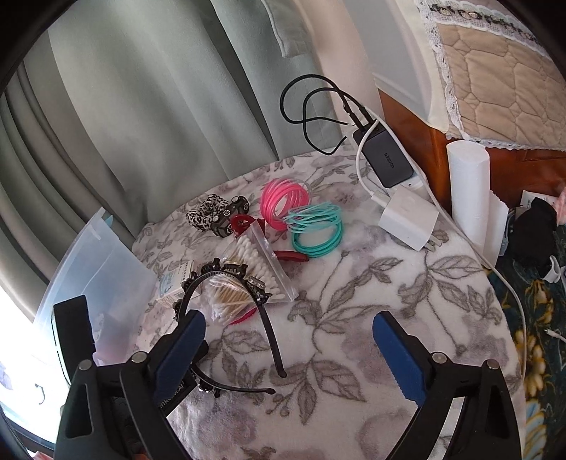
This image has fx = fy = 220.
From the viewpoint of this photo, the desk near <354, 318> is 17.1 centimetres away.
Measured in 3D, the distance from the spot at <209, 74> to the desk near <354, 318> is 38.5 centimetres.
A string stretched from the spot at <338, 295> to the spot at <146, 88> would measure 46.8 centimetres.
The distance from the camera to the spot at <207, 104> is 28.8 centimetres.
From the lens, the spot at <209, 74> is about 24.4 centimetres away.
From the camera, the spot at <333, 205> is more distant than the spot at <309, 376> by 9.1 centimetres.
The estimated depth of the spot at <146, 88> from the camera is 26.1 centimetres.
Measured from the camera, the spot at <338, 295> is 19.1 centimetres away.
